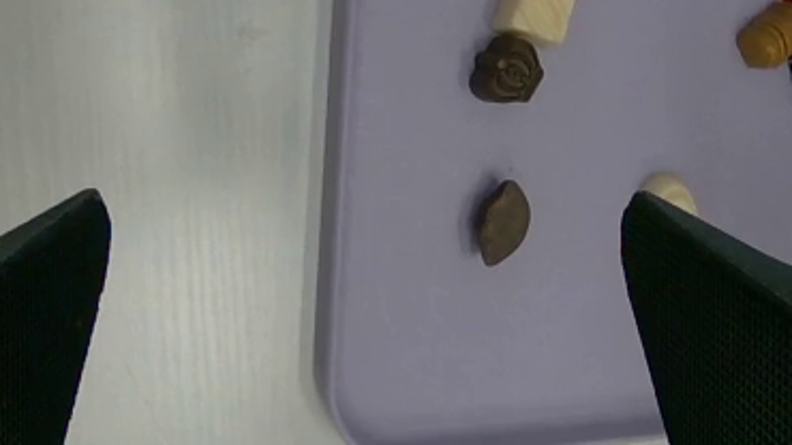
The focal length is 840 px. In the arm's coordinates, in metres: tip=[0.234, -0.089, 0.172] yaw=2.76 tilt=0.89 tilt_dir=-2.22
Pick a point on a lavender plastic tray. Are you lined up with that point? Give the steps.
Lavender plastic tray: at (454, 358)
Where the gripper would land if it went straight down: (228, 153)
Gap right in the image ≈ 0.089 m
Gap up in the image ≈ -0.084 m
Image right, in the arm's axes = (cos(yaw), sin(yaw)) = (cos(2.76), sin(2.76)) = (-0.928, 0.372)
Image up, in the arm's axes = (-sin(yaw), cos(yaw)) = (-0.372, -0.928)
Move = gap right × image right + gap up × image up = 0.089 × (-0.928, 0.372) + (-0.084) × (-0.372, -0.928) = (-0.051, 0.111) m
Target = tip + move = (0.234, -0.089) + (-0.051, 0.111) = (0.183, 0.022) m
Distance to move = √((-0.051)² + 0.111²) = 0.122 m
Lined up (within 0.02 m)? 0.122 ≥ 0.02, so no
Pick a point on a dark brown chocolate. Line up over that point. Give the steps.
Dark brown chocolate: at (506, 73)
Where the gripper would land if it went straight down: (228, 153)
Gap right in the image ≈ 0.100 m
Gap up in the image ≈ 0.028 m
Image right, in the arm's axes = (cos(yaw), sin(yaw)) = (cos(2.76), sin(2.76)) = (-0.928, 0.372)
Image up, in the arm's axes = (-sin(yaw), cos(yaw)) = (-0.372, -0.928)
Move = gap right × image right + gap up × image up = 0.100 × (-0.928, 0.372) + 0.028 × (-0.372, -0.928) = (-0.103, 0.011) m
Target = tip + move = (0.234, -0.089) + (-0.103, 0.011) = (0.131, -0.078) m
Distance to move = √((-0.103)² + 0.011²) = 0.104 m
Lined up before the move (within 0.02 m)? 0.104 ≥ 0.02, so no
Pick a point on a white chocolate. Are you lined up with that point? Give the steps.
White chocolate: at (536, 3)
Where the gripper would land if it went straight down: (228, 153)
Gap right in the image ≈ 0.113 m
Gap up in the image ≈ 0.055 m
Image right, in the arm's axes = (cos(yaw), sin(yaw)) = (cos(2.76), sin(2.76)) = (-0.928, 0.372)
Image up, in the arm's axes = (-sin(yaw), cos(yaw)) = (-0.372, -0.928)
Move = gap right × image right + gap up × image up = 0.113 × (-0.928, 0.372) + 0.055 × (-0.372, -0.928) = (-0.125, -0.009) m
Target = tip + move = (0.234, -0.089) + (-0.125, -0.009) = (0.109, -0.098) m
Distance to move = √((-0.125)² + (-0.009)²) = 0.125 m
Lined up (within 0.02 m)? 0.125 ≥ 0.02, so no
